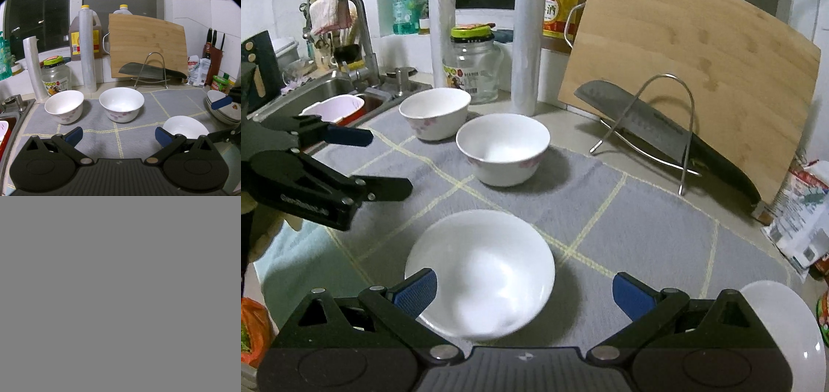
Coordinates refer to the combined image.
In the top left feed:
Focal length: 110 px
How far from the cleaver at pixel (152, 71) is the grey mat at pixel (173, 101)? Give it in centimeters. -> 13.1
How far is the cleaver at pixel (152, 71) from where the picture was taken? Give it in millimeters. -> 393
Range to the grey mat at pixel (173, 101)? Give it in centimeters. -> 35.8
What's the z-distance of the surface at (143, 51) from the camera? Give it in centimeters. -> 37.8
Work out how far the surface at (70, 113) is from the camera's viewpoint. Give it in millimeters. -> 235
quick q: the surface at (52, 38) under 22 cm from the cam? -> No
